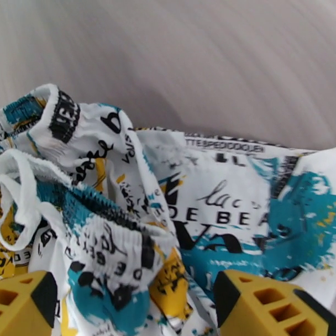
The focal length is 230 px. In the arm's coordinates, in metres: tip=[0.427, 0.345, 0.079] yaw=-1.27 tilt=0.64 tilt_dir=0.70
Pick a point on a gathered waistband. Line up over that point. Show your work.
Gathered waistband: at (101, 231)
Spot straight below the gripper: (150, 278)
Error right in the picture ≈ -0.022 m
Error up in the picture ≈ 0.021 m
Picture right, in the arm's axes = (cos(yaw), sin(yaw)) = (cos(-1.27), sin(-1.27)) = (0.296, -0.955)
Picture up, in the arm's axes = (-sin(yaw), cos(yaw)) = (0.955, 0.296)
Move = error right * picture right + error up * picture up = -0.022 * (0.296, -0.955) + 0.021 * (0.955, 0.296) = (0.014, 0.027) m
New position = tip + move = (0.427, 0.345) + (0.014, 0.027) = (0.441, 0.372) m
Length of the move = sqrt(0.014^2 + 0.027^2) = 0.030 m
Already lined up (within 0.02 m)? 0.030 >= 0.02, so no
